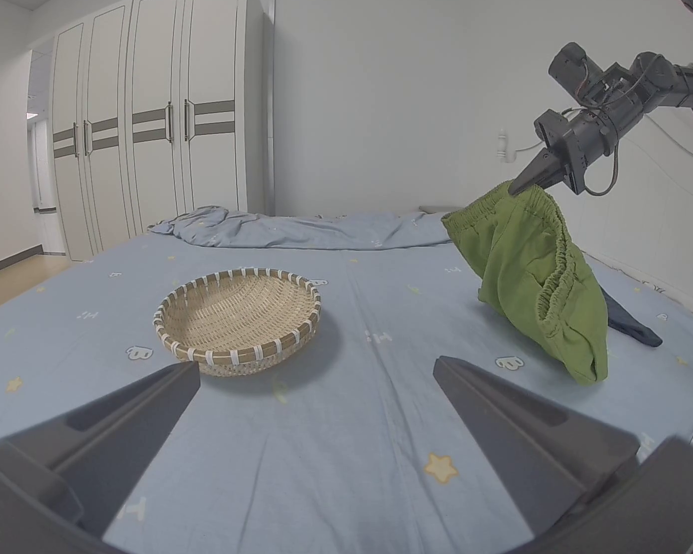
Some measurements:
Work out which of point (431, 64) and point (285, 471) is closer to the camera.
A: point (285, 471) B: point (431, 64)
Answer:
A: point (285, 471)
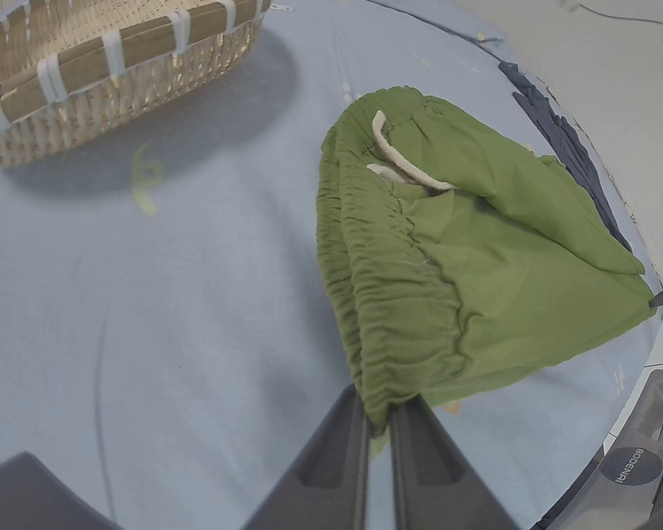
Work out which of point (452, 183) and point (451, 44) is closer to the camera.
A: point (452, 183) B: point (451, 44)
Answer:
A: point (452, 183)
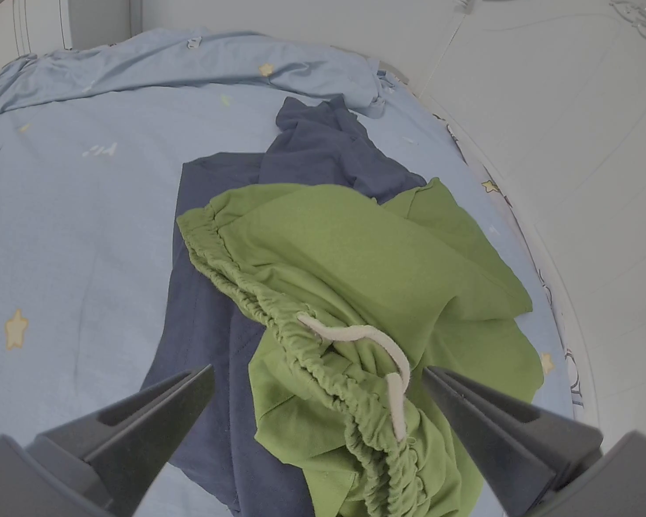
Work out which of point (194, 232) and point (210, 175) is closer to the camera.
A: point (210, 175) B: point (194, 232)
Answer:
B: point (194, 232)
